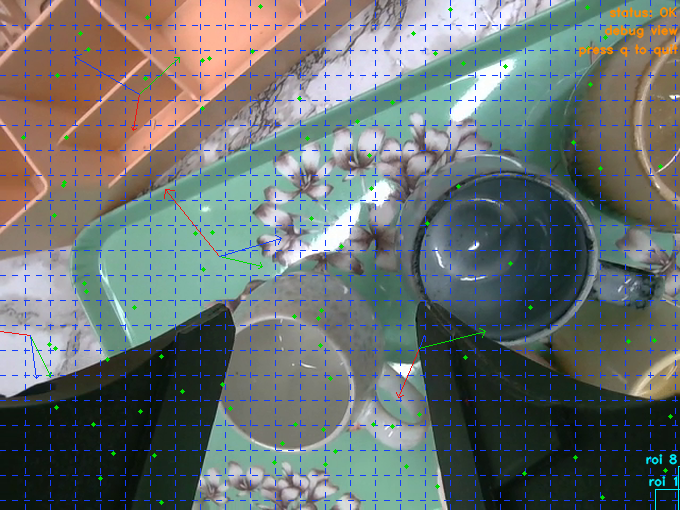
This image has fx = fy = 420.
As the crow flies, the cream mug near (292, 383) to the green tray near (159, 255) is 136 millimeters.
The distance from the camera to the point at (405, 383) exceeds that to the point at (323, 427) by 39 millimeters.
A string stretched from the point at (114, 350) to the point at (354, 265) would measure 199 millimeters.
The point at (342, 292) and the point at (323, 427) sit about 74 millimeters from each other.
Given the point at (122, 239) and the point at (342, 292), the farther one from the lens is the point at (122, 239).
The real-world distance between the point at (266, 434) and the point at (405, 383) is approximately 90 millimeters.
